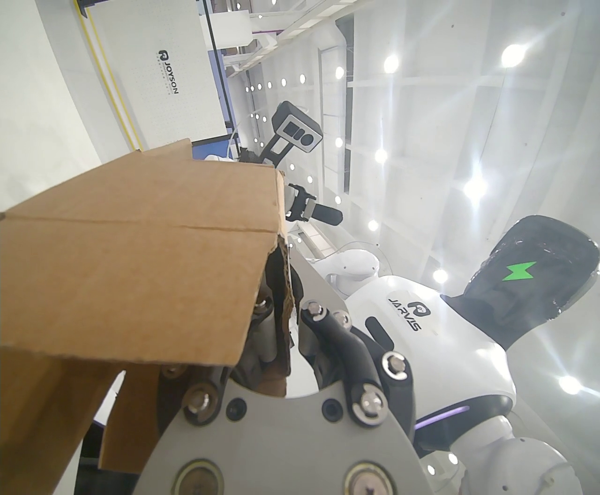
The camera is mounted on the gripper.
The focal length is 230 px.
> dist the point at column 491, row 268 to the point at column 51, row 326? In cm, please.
Around 58.3 centimeters.
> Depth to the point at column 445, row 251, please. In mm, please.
Around 4396 millimeters.
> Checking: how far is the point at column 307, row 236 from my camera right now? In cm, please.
I'd say 672.7 centimeters.
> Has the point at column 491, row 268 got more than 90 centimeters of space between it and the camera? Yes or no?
No.
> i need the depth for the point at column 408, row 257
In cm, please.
Somewhere near 492.5 centimeters.
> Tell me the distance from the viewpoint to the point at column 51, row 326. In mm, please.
I'd say 56 millimeters.
